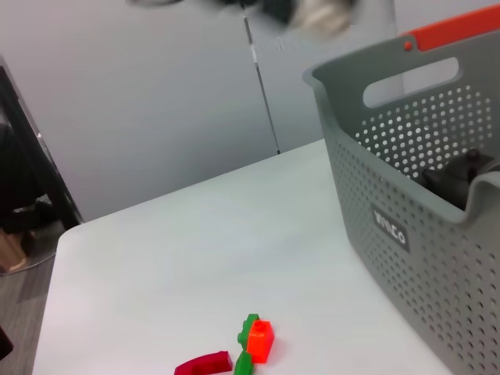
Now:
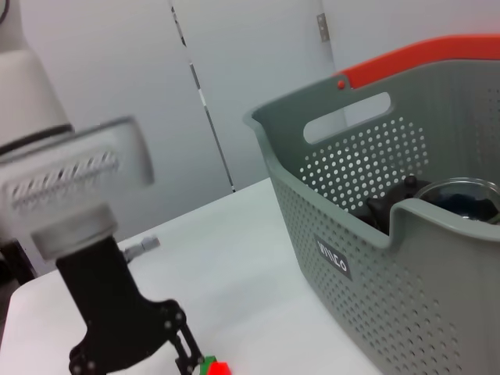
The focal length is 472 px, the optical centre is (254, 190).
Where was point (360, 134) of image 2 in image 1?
[423, 101]
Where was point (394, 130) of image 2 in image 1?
[459, 99]
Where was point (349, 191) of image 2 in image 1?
[405, 161]
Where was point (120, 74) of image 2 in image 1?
[173, 26]
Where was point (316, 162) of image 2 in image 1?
[373, 128]
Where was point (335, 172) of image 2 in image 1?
[392, 139]
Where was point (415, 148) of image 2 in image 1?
[479, 120]
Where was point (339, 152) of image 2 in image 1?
[399, 119]
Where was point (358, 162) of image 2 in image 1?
[417, 130]
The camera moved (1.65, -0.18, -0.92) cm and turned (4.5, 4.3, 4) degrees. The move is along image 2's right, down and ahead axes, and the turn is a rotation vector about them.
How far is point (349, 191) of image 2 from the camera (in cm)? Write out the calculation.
Match in image 1: (405, 161)
Lens distortion: small
Corrected for the turn = (405, 161) rotated by (-4.5, -4.3, -4) degrees = (365, 189)
Parallax in x = 365 - 349 = 16 px
Pixels from centre = 365 - 254 = 111 px
Depth = (focal length × move right - pixels from centre × move ahead) / parallax = (472 × 1.65 - 111 × (-0.92)) / 16 = (778.8 - (-102.12)) / 16 = 880.92 / 16 = 55.1 cm
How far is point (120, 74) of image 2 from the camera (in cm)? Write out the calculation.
Match in image 1: (173, 26)
Lens distortion: small
Corrected for the turn = (173, 26) rotated by (-4.5, -4.3, -4) degrees = (128, 71)
Parallax in x = 128 - 120 = 8 px, too small to triangulate
Estimated depth ≈ 80.6 cm
